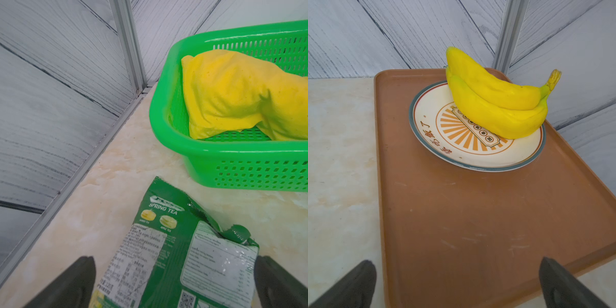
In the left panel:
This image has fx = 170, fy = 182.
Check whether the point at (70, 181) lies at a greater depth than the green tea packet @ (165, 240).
Yep.
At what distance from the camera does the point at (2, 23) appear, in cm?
Approximately 22.5 centimeters.
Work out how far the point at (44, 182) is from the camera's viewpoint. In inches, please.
Approximately 11.4 inches.
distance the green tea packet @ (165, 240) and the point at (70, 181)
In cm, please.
Approximately 22.8 centimeters.
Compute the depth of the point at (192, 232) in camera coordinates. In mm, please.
Approximately 154 millimeters.
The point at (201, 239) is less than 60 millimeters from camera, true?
Nope.
